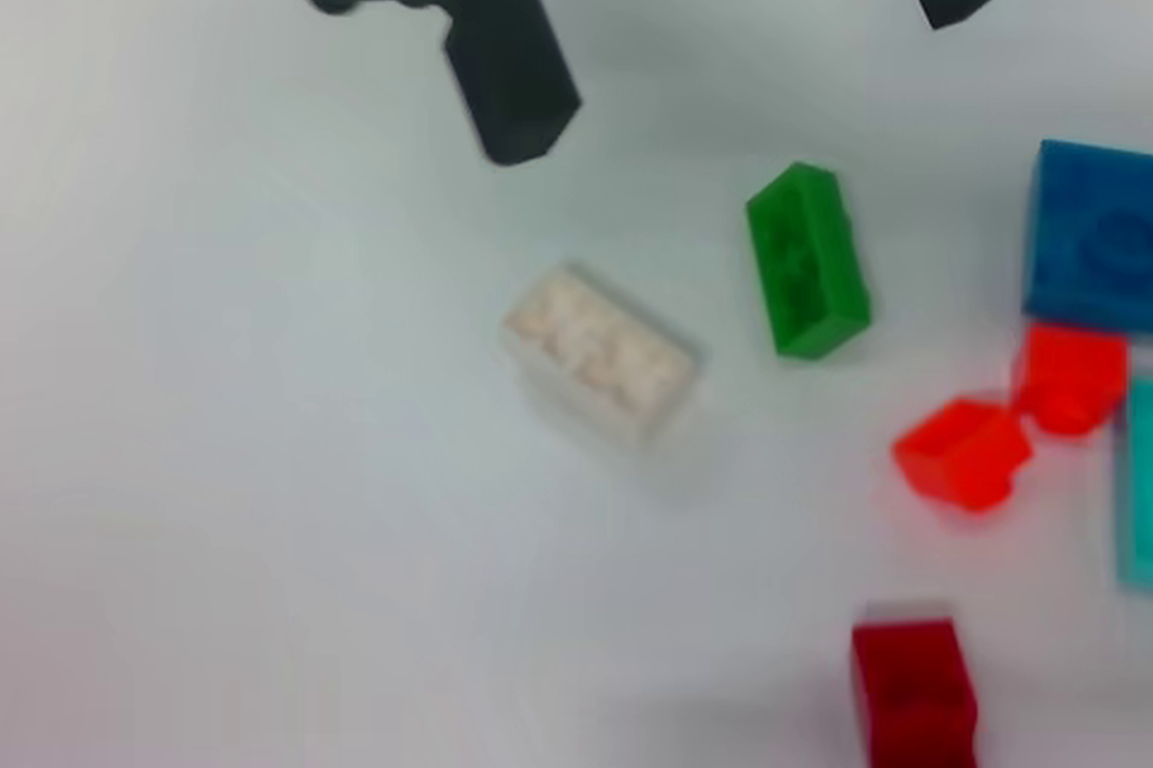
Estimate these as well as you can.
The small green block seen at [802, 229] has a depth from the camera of 260 millimeters.
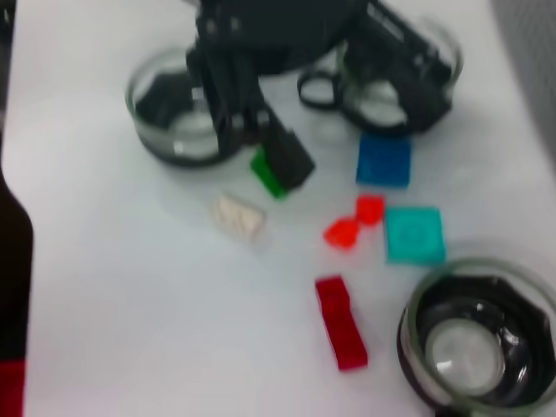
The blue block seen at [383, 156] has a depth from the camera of 368 millimeters.
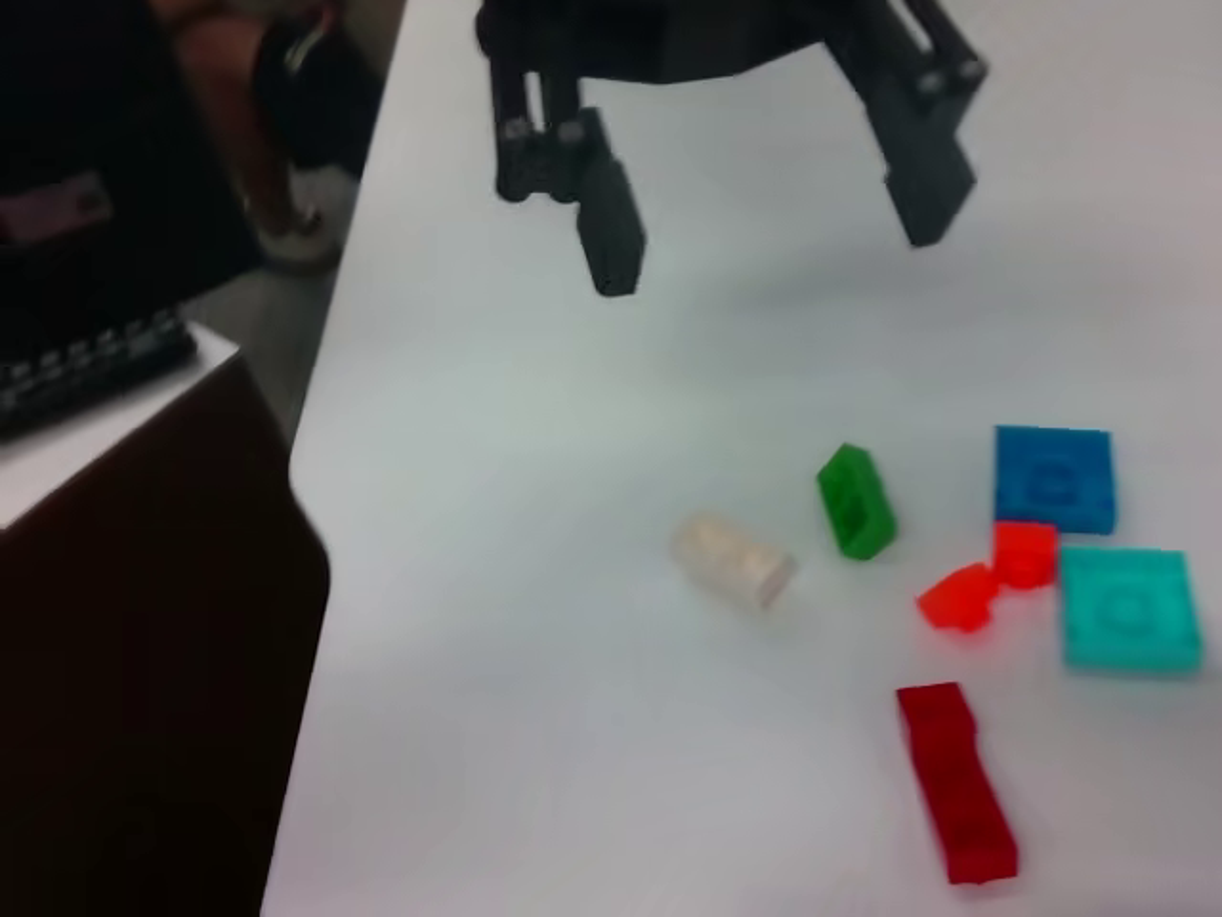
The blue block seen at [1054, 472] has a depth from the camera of 332 millimeters.
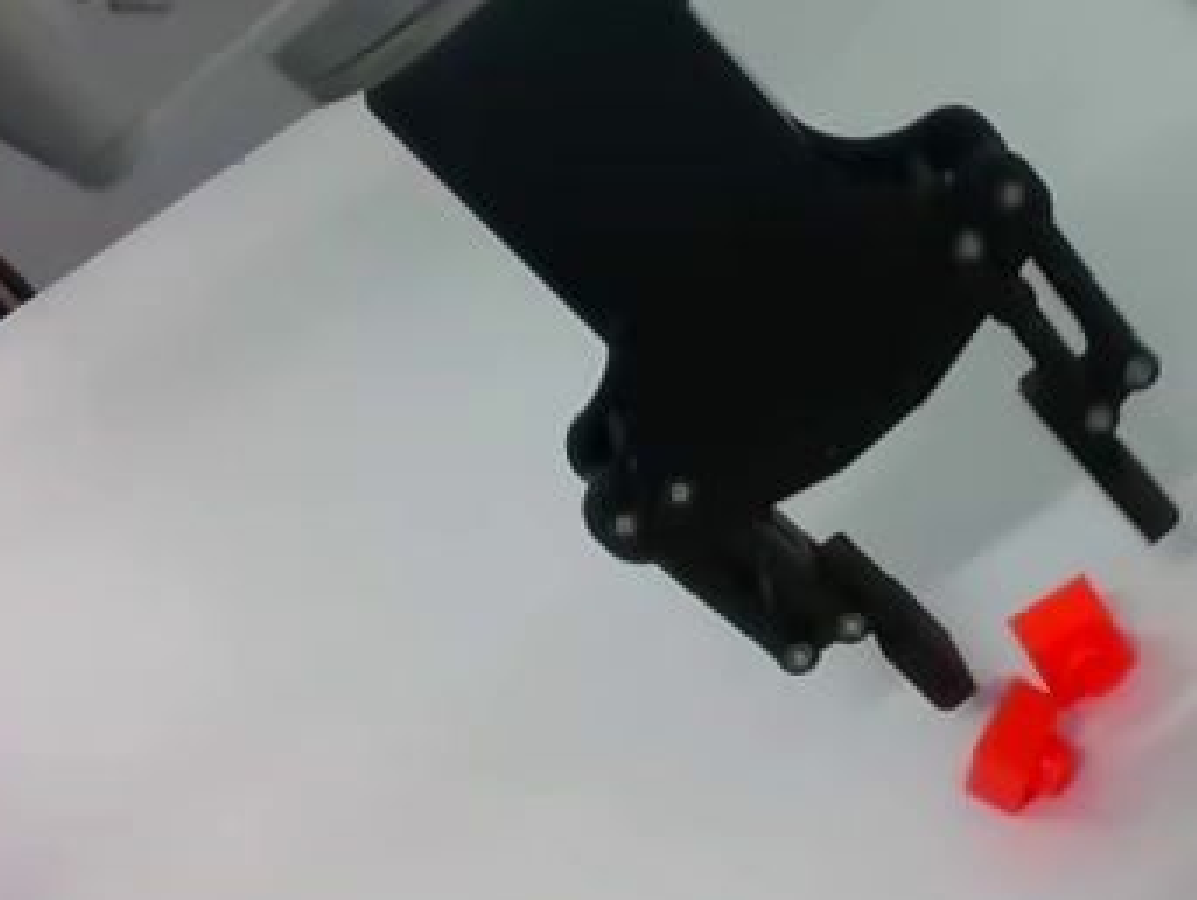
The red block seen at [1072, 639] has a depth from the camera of 357 millimeters.
